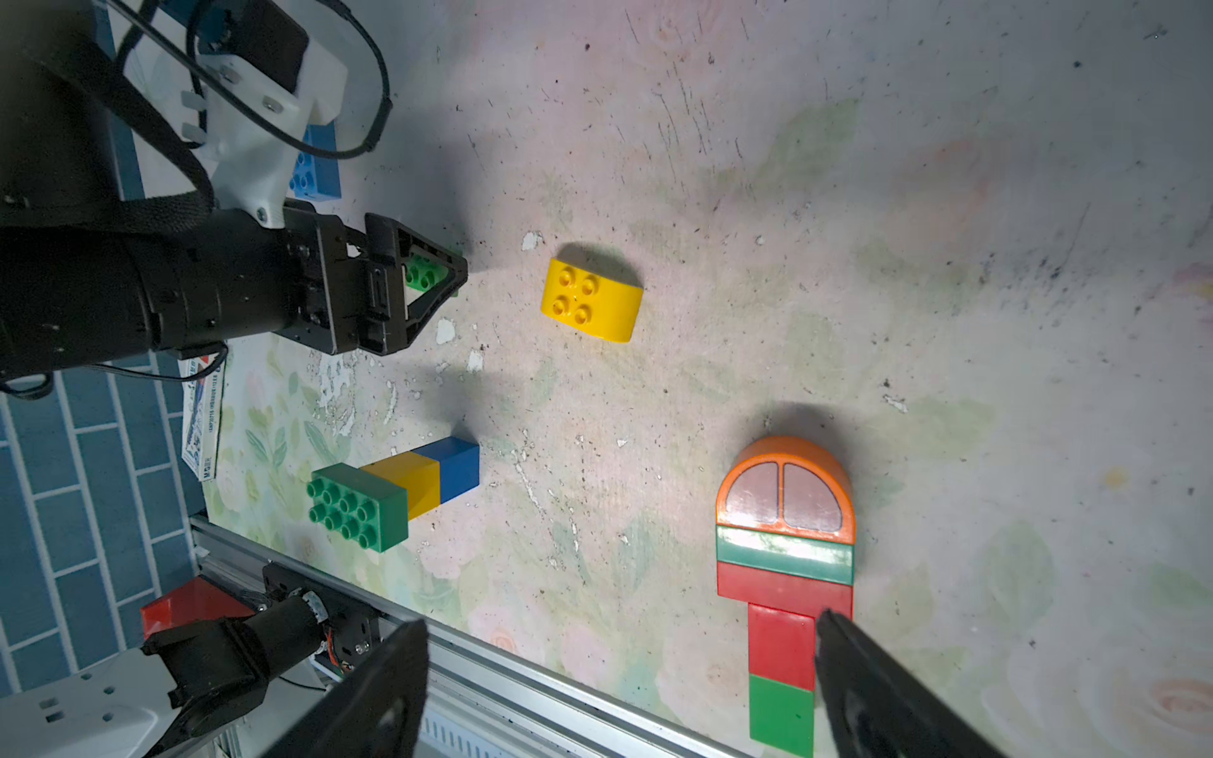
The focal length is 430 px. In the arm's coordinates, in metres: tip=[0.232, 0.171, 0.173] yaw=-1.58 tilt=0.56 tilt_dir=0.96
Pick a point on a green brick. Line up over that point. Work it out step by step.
Green brick: at (815, 559)
Going straight down, the gripper lands at: (735, 463)
Error right in the image ~ 0.038 m
Error up in the image ~ -0.037 m
Image right, in the arm's axes = (cos(yaw), sin(yaw)) = (cos(-1.58), sin(-1.58)) = (-0.009, -1.000)
Image up, in the arm's axes = (-sin(yaw), cos(yaw)) = (1.000, -0.009)
Move = error right * image right + error up * image up = 0.038 * (-0.009, -1.000) + (-0.037) * (1.000, -0.009) = (-0.037, -0.038) m
Target = tip + move = (0.232, 0.171) + (-0.037, -0.038) = (0.195, 0.133) m
Distance to move = sqrt((-0.037)**2 + (-0.038)**2) = 0.053 m
Lined up to begin with (within 0.02 m)? 0.053 >= 0.02, so no
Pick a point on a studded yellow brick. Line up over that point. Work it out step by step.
Studded yellow brick: at (591, 304)
Going straight down, the gripper lands at: (735, 463)
Error right in the image ~ -0.088 m
Error up in the image ~ 0.072 m
Image right, in the arm's axes = (cos(yaw), sin(yaw)) = (cos(-1.58), sin(-1.58)) = (-0.009, -1.000)
Image up, in the arm's axes = (-sin(yaw), cos(yaw)) = (1.000, -0.009)
Move = error right * image right + error up * image up = -0.088 * (-0.009, -1.000) + 0.072 * (1.000, -0.009) = (0.073, 0.087) m
Target = tip + move = (0.232, 0.171) + (0.073, 0.087) = (0.305, 0.258) m
Distance to move = sqrt(0.073**2 + 0.087**2) = 0.114 m
Lined up to begin with (within 0.02 m)? 0.114 >= 0.02, so no
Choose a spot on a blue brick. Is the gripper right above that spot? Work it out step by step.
Blue brick: at (457, 453)
Going straight down, the gripper lands at: (735, 463)
Error right in the image ~ -0.202 m
Error up in the image ~ -0.028 m (measured parallel to the ground, though from here the point appears above the landing spot)
Image right, in the arm's axes = (cos(yaw), sin(yaw)) = (cos(-1.58), sin(-1.58)) = (-0.009, -1.000)
Image up, in the arm's axes = (-sin(yaw), cos(yaw)) = (1.000, -0.009)
Move = error right * image right + error up * image up = -0.202 * (-0.009, -1.000) + (-0.028) * (1.000, -0.009) = (-0.026, 0.202) m
Target = tip + move = (0.232, 0.171) + (-0.026, 0.202) = (0.206, 0.373) m
Distance to move = sqrt((-0.026)**2 + 0.202**2) = 0.204 m
Lined up (within 0.02 m)? 0.204 >= 0.02, so no
